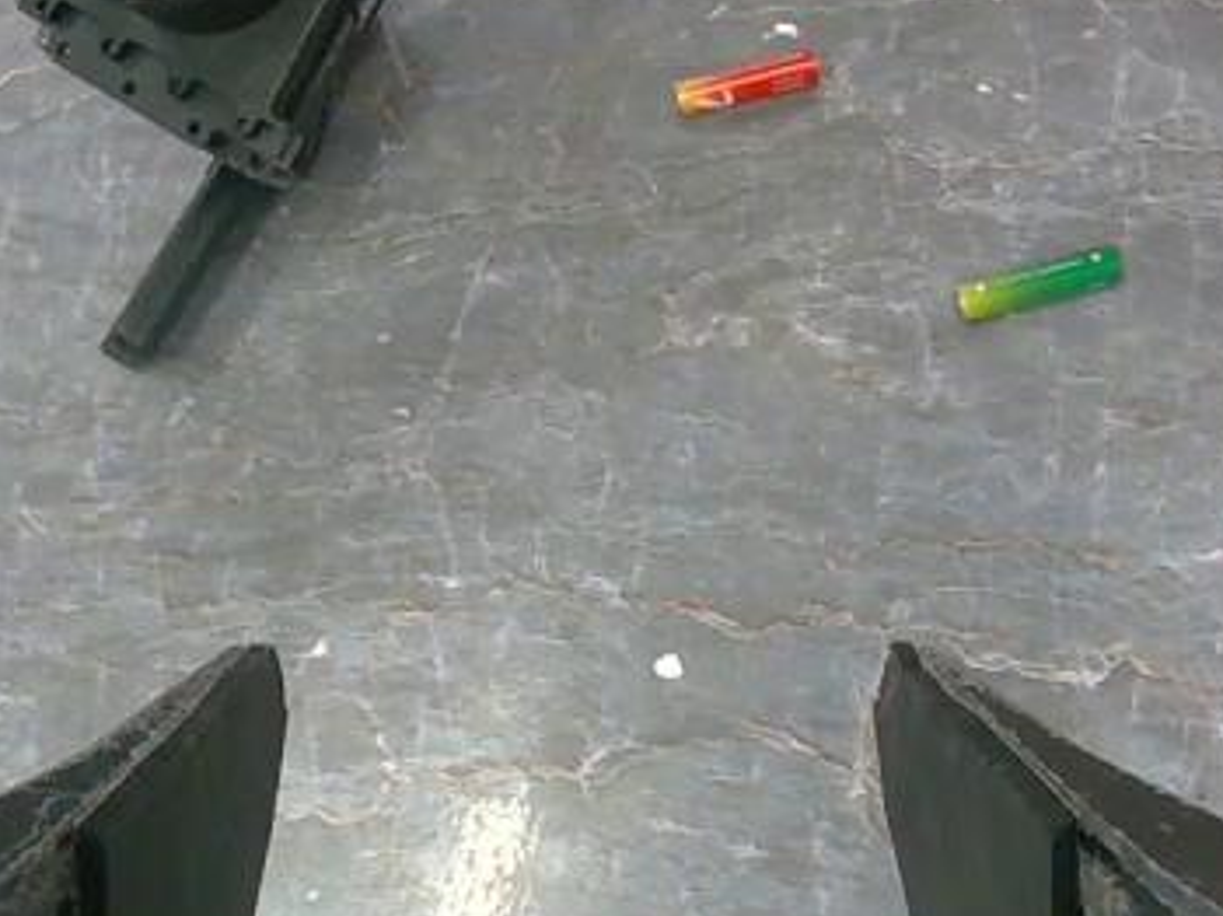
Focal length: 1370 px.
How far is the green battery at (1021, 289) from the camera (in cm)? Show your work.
Physical span ≈ 4.5 cm
Edge pixels: (958, 306), (1123, 262)
Span in pixels = √((1123 − 958)² + (306 − 262)²) = 171 px
Distance = focal length × physical span ÷ span in pixels = 1370 × 4.5 ÷ 171 = 36.1 cm
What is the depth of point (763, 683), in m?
0.349
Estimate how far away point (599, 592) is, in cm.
36.8
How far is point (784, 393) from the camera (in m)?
0.377
